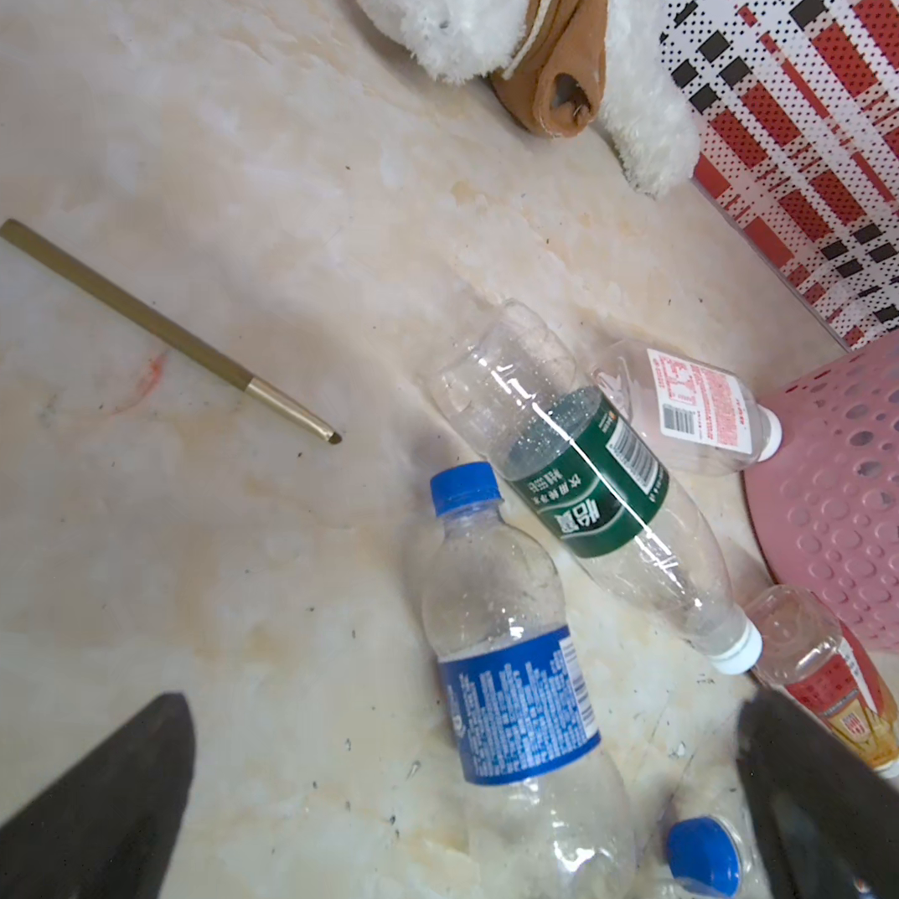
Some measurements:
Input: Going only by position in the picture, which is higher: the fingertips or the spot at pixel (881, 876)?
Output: In the picture, the fingertips appear higher than the spot at pixel (881, 876).
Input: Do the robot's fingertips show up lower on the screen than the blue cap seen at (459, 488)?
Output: Yes.
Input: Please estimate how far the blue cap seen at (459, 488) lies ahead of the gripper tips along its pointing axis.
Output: 14 centimetres from the fingertips.
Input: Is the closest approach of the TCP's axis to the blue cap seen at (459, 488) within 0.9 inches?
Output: no
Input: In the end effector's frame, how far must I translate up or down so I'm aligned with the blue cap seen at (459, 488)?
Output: It's 5 centimetres down in the gripper's frame.
